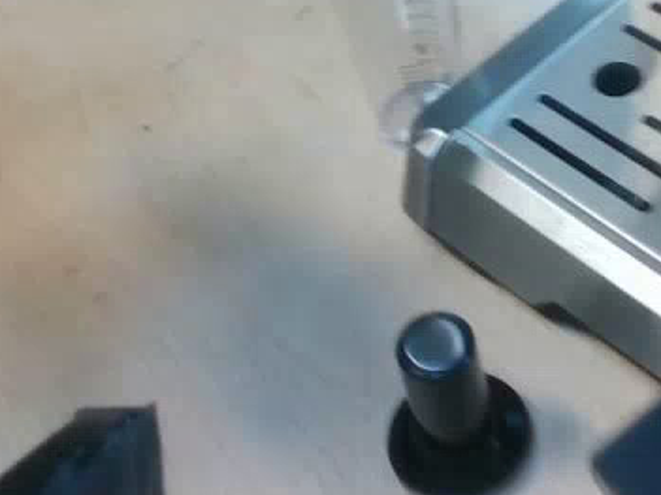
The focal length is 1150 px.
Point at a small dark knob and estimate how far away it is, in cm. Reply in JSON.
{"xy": [437, 354], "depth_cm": 34.5}
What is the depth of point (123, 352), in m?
0.443
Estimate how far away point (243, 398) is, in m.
0.424
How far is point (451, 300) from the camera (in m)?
0.440
